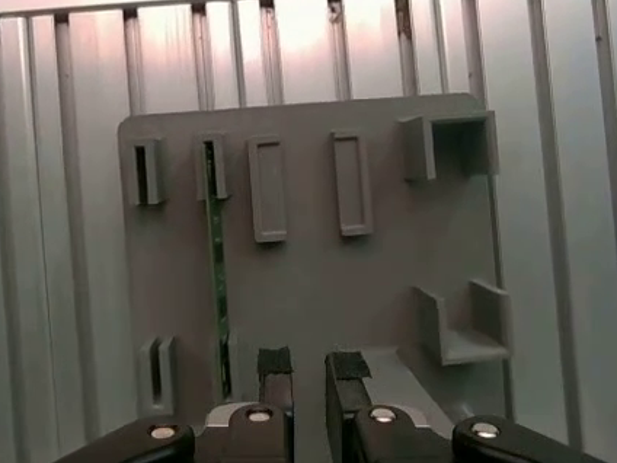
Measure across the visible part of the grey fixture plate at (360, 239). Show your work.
Actual size ≈ 20.6 cm
Opposite edges: (132, 308), (495, 282)
Apparent size = √((495 - 132)² + (308 - 282)²) = 364 px
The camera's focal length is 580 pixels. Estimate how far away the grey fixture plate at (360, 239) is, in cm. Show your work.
Depth = focal length × actual size / apparent size = 580 × 20.6 / 364 = 32.8 cm
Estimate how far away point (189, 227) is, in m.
0.324
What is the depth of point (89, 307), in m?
0.328
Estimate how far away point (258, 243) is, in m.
0.325
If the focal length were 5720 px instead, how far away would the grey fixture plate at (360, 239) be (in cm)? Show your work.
Depth = focal length × actual size / apparent size = 5720 × 20.6 / 364 = 323.7 cm
